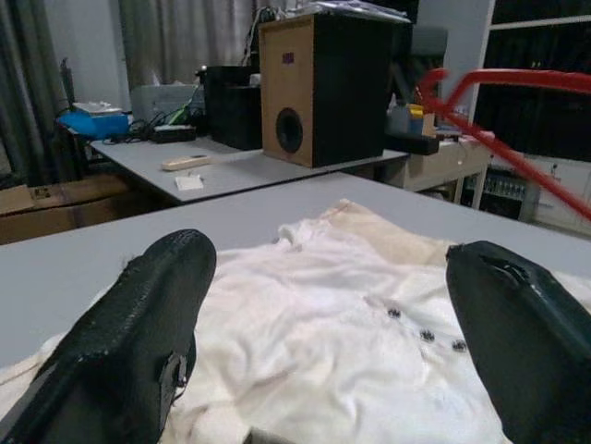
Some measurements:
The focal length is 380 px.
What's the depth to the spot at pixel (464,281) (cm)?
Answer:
The camera is 9.3 centimeters from the spot at pixel (464,281).
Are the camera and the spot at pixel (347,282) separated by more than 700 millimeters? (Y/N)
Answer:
N
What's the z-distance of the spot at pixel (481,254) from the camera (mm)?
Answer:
Approximately 88 millimeters.
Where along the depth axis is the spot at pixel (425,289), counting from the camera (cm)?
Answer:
It's roughly 38.2 centimeters from the lens.
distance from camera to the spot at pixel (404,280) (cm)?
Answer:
The spot at pixel (404,280) sits about 39.9 centimeters away.
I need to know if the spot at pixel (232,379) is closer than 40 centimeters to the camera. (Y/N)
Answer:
Y
